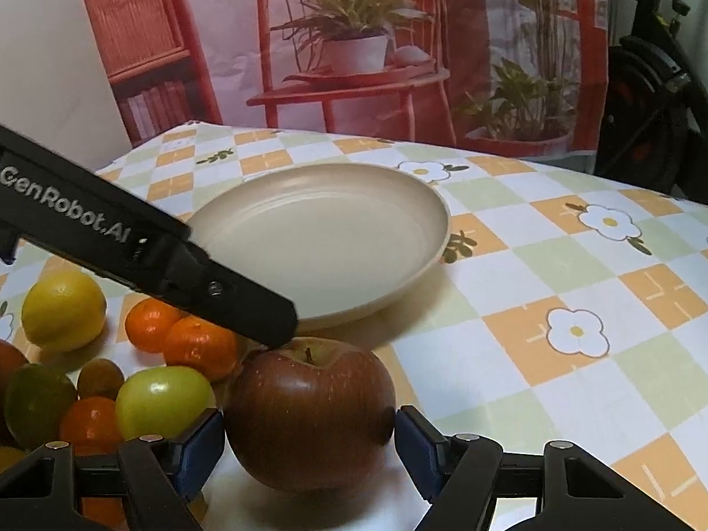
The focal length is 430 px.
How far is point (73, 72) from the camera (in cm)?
93.2
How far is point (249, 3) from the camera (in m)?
0.69
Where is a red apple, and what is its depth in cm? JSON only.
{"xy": [311, 422], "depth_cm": 12.4}
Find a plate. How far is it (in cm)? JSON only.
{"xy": [330, 214], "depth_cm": 32.8}
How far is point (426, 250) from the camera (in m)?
0.27
